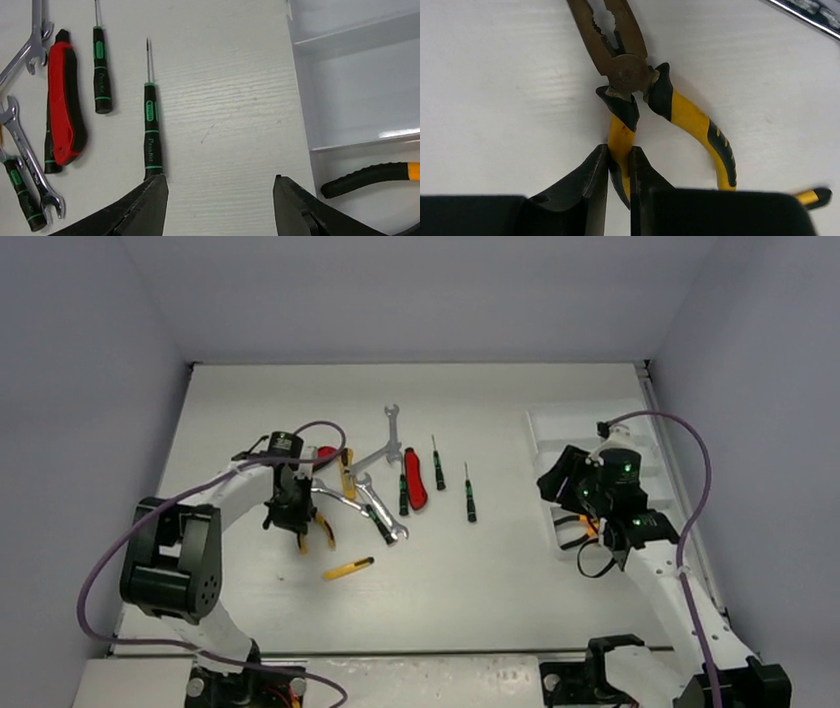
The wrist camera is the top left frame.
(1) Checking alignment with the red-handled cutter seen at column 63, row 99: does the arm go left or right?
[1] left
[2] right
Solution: [1] left
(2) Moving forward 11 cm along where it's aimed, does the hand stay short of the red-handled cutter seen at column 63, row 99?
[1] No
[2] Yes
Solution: [2] Yes
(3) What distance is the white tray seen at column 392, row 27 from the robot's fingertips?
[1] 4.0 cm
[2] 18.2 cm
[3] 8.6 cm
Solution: [2] 18.2 cm
